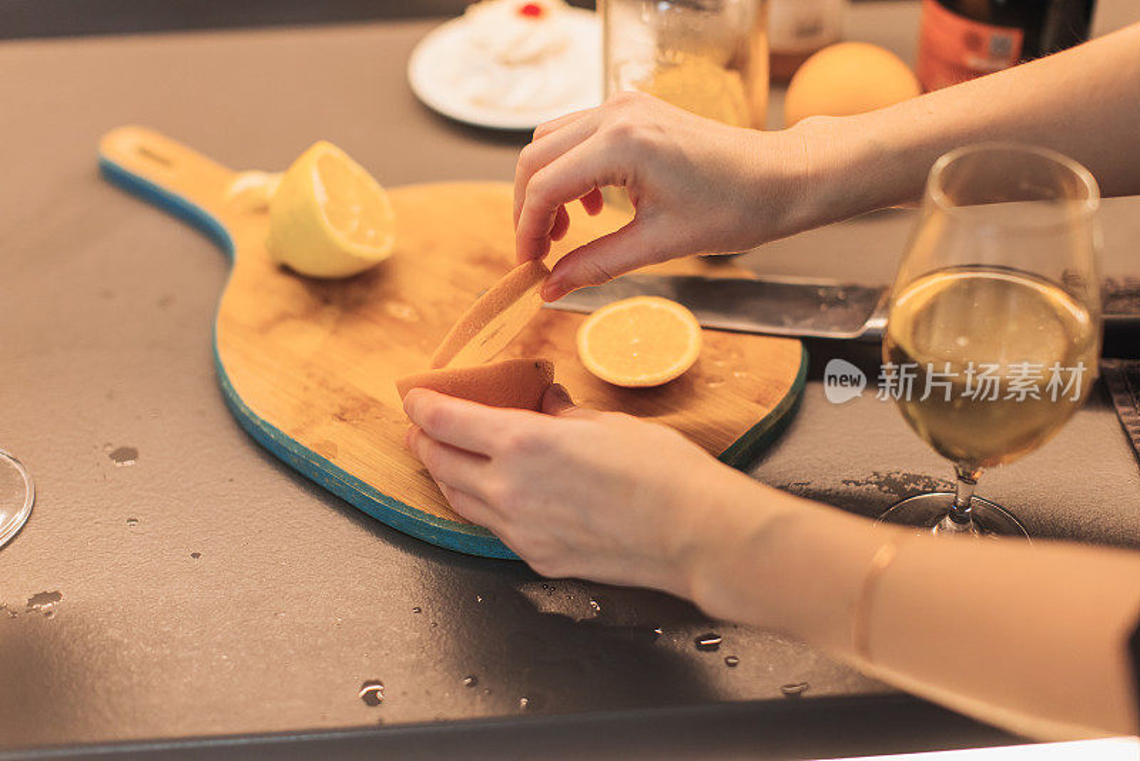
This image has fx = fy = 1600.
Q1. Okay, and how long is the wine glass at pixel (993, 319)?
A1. 0.164 m

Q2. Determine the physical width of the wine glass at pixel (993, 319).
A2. 0.088 m

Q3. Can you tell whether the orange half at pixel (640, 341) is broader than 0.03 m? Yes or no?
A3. yes

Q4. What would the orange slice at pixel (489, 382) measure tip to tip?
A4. 0.075 m

